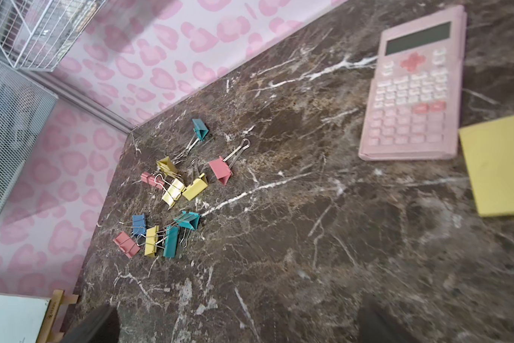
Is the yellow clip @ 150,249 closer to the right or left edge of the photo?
Left.
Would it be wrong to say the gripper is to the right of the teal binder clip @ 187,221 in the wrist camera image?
No.
